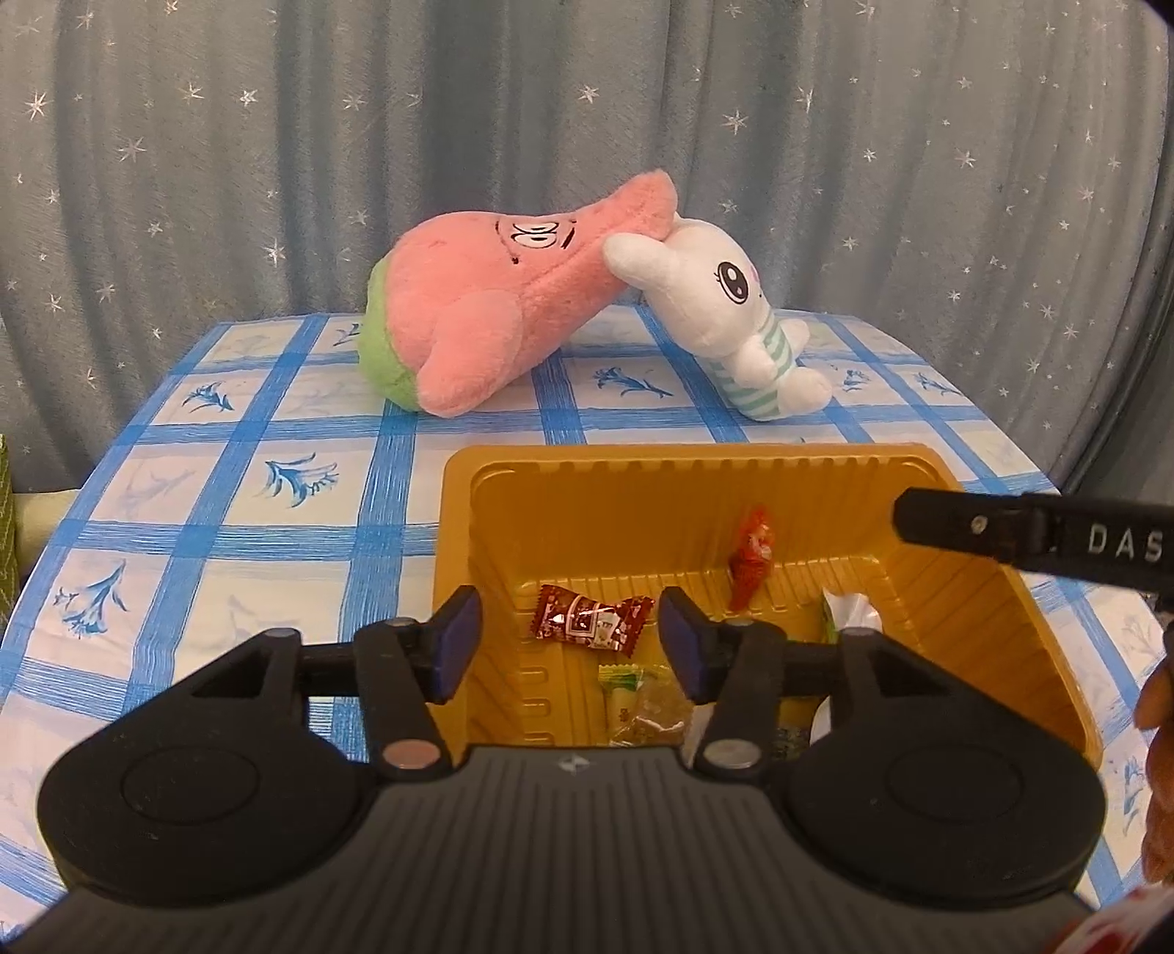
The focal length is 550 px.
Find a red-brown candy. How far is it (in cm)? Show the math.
Position in the image: (587, 624)
Opposite edges: (536, 606), (642, 628)
Apparent span = √((642 − 536)² + (628 − 606)²) = 108 px
Real span ≈ 4.9 cm
Distance from the camera = focal length × real span ÷ apparent span = 550 × 4.9 ÷ 108 = 25.0 cm
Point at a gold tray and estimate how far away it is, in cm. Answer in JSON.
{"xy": [734, 470], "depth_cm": 25.3}
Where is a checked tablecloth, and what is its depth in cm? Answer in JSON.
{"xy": [219, 478], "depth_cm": 31.0}
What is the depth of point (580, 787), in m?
0.055
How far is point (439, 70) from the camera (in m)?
0.450
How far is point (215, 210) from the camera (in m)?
0.452
